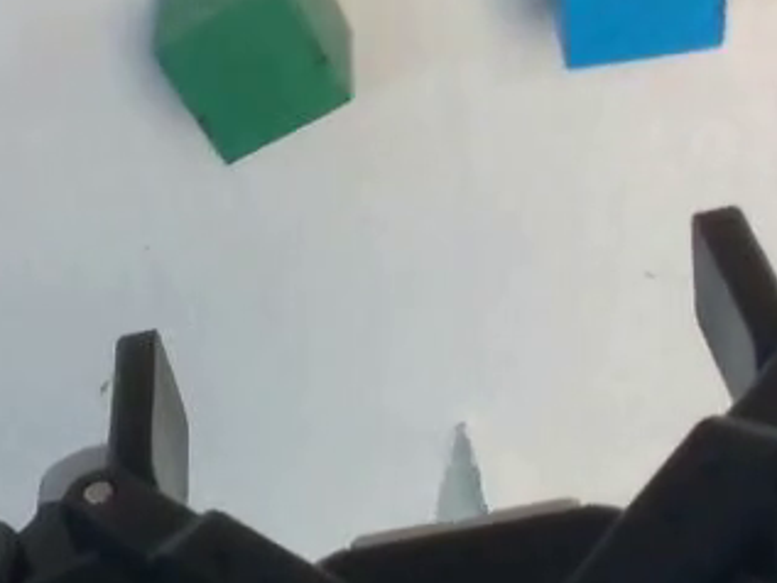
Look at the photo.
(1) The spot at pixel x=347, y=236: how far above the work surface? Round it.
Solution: 0 cm
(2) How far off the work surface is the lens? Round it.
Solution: 47 cm
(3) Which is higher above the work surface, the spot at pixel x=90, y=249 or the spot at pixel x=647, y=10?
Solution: The spot at pixel x=647, y=10
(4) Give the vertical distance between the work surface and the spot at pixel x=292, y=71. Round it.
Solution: 5 cm
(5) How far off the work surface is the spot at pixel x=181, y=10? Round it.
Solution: 3 cm
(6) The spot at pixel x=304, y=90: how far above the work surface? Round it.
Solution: 5 cm
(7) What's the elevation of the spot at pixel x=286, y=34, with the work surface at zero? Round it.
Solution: 5 cm
